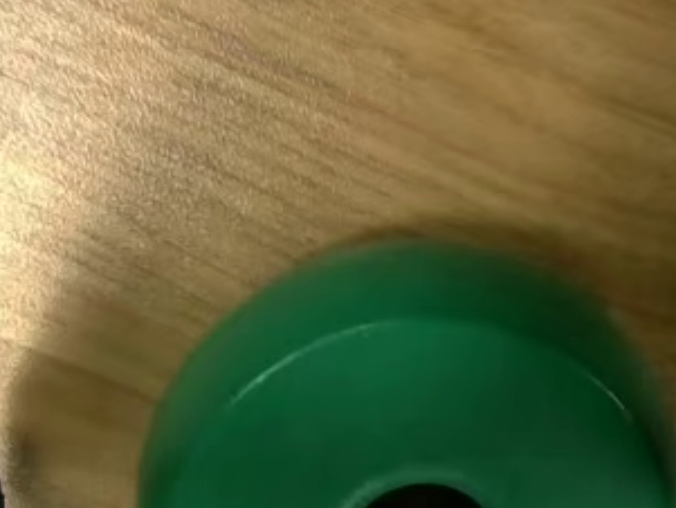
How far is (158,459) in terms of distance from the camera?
3.61 inches

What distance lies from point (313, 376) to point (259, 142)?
0.092ft

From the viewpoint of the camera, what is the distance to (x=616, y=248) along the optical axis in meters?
0.101

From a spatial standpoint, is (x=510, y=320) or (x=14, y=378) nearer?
(x=510, y=320)

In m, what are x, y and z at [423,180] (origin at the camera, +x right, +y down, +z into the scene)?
(0.010, -0.008, 0.099)

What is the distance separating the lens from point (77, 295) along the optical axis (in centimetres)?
10.3

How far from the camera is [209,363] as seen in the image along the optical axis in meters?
0.090

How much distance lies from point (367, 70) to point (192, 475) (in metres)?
0.045

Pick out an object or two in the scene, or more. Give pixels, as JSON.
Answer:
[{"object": "dark green ring", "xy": [272, 452]}]

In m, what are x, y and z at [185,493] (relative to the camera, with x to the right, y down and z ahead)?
(-0.015, 0.023, 0.088)

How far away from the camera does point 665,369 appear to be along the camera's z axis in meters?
0.105

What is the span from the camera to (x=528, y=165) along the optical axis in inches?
3.86

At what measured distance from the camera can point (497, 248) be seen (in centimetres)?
10.1

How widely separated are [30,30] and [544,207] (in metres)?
0.060

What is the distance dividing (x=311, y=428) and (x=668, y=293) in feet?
0.152

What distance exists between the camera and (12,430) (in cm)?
10.7
